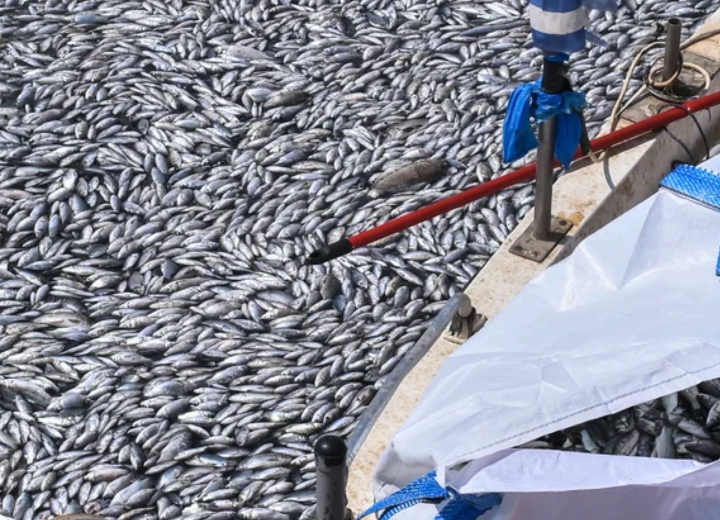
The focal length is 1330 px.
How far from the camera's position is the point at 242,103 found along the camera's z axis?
6641 millimetres

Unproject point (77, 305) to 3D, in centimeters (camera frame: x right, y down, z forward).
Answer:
(-114, 18, 535)

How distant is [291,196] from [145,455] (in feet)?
5.54

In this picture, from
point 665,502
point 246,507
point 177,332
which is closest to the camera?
point 665,502

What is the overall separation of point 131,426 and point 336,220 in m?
1.47

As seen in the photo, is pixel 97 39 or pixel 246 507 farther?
pixel 97 39

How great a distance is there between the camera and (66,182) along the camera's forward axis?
237 inches

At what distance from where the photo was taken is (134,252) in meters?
5.63

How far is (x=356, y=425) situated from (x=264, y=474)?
357 millimetres

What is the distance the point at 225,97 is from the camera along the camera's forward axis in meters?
6.71

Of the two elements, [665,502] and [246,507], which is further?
[246,507]

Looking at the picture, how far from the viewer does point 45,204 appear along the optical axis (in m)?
5.92

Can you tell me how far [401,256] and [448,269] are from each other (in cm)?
22

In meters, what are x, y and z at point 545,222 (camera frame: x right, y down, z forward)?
(0.70, -0.14, 4.97)

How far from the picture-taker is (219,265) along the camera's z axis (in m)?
5.54

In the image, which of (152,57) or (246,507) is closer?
(246,507)

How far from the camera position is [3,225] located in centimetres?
580

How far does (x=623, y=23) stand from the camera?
278 inches

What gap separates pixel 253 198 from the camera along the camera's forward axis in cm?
597

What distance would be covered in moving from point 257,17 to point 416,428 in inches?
181

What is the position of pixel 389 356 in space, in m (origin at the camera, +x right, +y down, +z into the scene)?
(0.11, 0.36, 4.98)

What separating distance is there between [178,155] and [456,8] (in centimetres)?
198

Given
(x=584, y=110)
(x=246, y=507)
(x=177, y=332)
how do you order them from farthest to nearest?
(x=584, y=110)
(x=177, y=332)
(x=246, y=507)
